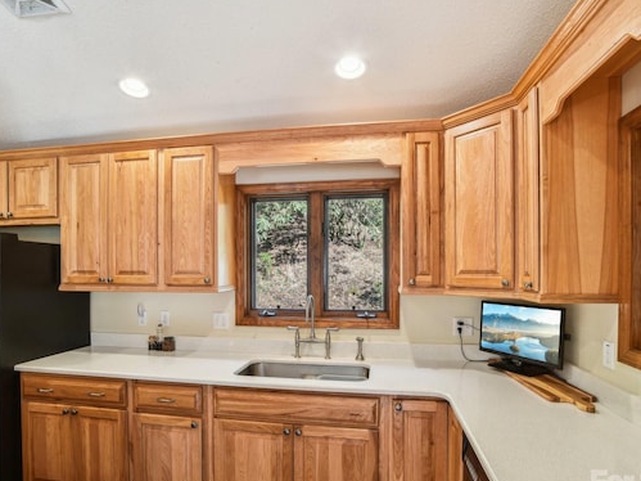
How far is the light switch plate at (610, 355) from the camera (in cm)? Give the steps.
Endpoints: (609, 341), (609, 369)
Physical span ~ 11.5 cm
Apparent span = 369 - 341 = 28 px
Focal length ~ 370 px
Depth = focal length * physical span / apparent span = 370 * 11.5 / 28 = 152.0 cm
